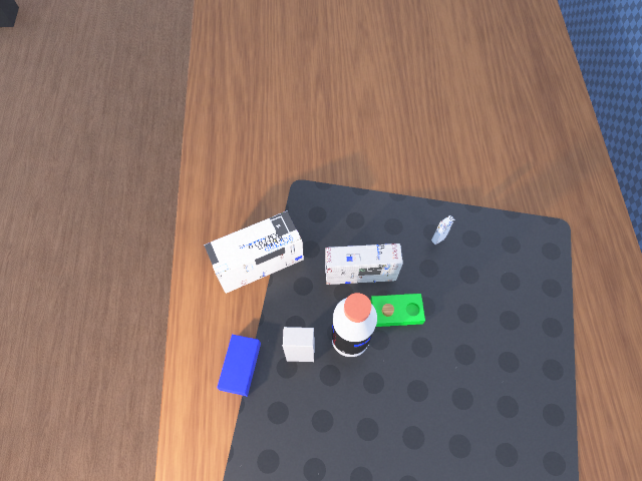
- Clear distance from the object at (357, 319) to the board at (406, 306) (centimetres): 0.9
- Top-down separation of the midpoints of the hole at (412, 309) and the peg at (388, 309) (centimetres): 3.4
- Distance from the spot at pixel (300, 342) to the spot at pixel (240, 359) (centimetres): 10.4
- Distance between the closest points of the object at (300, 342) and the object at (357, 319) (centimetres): 2.4
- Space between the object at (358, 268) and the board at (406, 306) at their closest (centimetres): 2.6
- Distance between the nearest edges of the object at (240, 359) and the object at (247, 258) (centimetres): 6.5
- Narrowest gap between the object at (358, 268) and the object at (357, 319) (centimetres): 5.2
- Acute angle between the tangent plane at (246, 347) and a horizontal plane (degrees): 0
